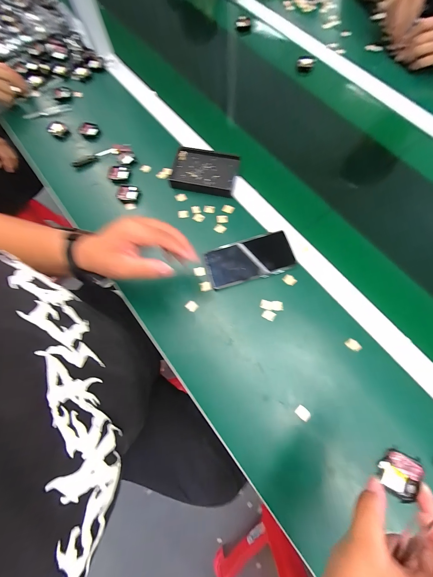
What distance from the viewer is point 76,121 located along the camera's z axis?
54.6 centimetres

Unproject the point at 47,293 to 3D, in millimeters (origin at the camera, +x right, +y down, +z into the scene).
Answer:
(-199, 6, 263)

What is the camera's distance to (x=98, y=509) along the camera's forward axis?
0.234 meters

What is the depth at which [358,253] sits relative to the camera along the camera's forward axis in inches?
18.80

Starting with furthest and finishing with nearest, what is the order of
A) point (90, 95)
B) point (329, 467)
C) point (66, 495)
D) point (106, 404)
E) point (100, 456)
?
1. point (90, 95)
2. point (329, 467)
3. point (106, 404)
4. point (100, 456)
5. point (66, 495)

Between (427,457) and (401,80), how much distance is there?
874 millimetres

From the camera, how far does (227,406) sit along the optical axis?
36.4 centimetres

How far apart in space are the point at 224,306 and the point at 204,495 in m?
0.397

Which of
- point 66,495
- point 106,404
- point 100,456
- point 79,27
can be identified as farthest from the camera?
point 79,27

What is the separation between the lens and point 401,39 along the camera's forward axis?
22.25 inches

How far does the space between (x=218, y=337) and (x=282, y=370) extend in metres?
0.118

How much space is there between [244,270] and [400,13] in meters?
0.761

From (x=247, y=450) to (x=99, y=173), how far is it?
2.018ft

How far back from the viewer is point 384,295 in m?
0.503

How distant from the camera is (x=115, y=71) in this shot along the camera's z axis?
58.9 centimetres

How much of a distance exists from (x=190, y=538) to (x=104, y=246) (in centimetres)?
112.0

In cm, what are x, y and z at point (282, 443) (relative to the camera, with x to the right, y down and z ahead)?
(10.3, 24.3, 34.8)

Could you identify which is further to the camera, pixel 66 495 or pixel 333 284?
pixel 333 284

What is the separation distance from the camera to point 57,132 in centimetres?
53.4

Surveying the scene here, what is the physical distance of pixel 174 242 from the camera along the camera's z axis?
11.40 inches

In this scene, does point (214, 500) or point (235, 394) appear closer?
point (235, 394)

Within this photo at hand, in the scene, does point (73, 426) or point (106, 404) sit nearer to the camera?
point (73, 426)

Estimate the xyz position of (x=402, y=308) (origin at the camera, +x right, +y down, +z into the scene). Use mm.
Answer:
(411, 44, 493)
